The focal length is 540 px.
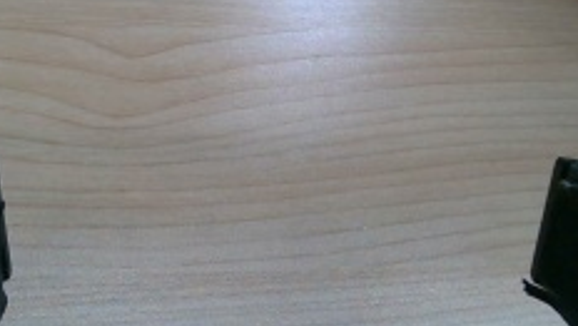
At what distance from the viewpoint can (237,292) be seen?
0.396 ft

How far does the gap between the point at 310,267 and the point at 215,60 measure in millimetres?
73

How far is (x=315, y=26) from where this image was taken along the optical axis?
0.185 meters

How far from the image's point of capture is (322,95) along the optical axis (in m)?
0.165

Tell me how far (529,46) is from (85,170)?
0.506 ft

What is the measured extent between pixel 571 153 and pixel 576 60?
45mm

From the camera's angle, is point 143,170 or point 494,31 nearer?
point 143,170

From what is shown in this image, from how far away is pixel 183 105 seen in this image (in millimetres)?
152

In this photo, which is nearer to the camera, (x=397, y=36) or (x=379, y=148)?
(x=379, y=148)

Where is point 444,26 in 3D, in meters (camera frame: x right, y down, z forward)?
(0.053, -0.048, 0.197)

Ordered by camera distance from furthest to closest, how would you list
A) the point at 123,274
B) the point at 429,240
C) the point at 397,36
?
the point at 397,36, the point at 429,240, the point at 123,274

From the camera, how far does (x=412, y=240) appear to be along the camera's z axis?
0.139 meters

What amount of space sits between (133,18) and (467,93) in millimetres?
109

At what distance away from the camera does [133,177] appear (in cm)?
13.4

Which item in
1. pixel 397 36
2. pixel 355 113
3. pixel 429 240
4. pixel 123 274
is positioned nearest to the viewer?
pixel 123 274

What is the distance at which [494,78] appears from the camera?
184mm

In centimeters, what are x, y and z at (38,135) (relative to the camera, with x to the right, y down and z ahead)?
(-6.7, -0.7, 13.6)

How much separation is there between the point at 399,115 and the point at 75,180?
0.309 ft

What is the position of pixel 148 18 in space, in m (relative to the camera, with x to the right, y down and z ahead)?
(-0.046, -0.047, 0.173)

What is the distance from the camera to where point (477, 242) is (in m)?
0.142

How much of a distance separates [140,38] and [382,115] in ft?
0.256

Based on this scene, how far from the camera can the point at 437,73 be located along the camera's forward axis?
18.0cm

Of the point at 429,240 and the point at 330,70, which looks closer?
the point at 429,240
